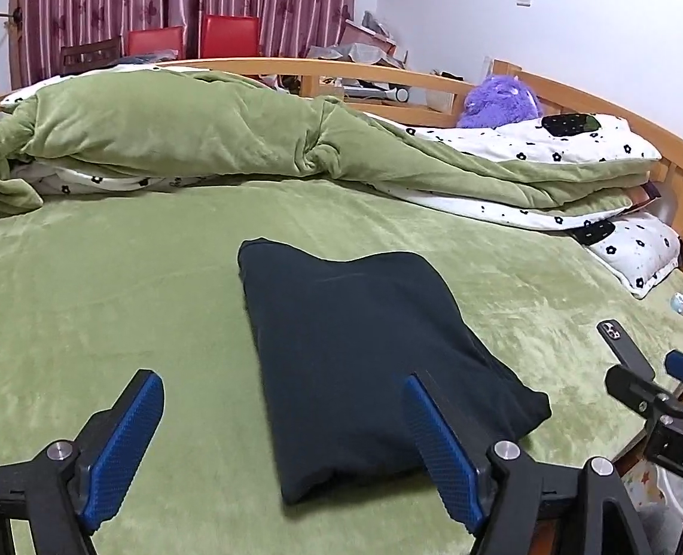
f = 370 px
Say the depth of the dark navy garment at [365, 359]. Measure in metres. 0.343 metres.
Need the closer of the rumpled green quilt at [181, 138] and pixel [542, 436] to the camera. Pixel [542, 436].
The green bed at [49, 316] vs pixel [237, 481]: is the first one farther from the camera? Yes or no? Yes.
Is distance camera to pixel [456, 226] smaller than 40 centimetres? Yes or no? No.
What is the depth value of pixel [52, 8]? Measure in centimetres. 129.3 centimetres.
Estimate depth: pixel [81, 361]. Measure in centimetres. 33.8 centimetres.
